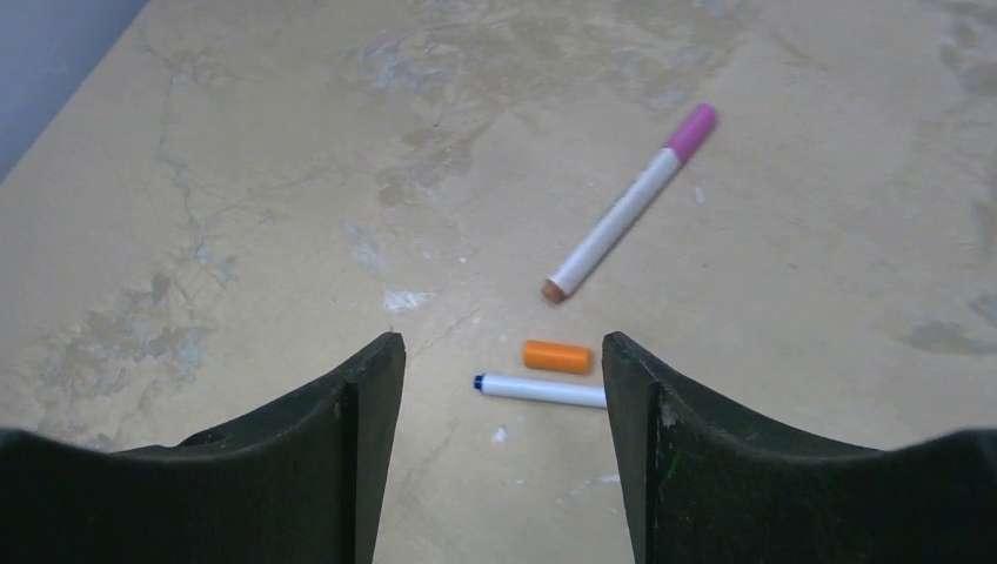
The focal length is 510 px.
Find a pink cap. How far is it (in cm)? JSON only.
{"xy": [697, 126], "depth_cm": 24.8}
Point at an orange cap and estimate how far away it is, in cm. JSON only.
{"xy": [555, 357], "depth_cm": 23.7}
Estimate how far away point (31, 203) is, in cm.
35.7
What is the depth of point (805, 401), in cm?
21.5
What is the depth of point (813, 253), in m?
0.228
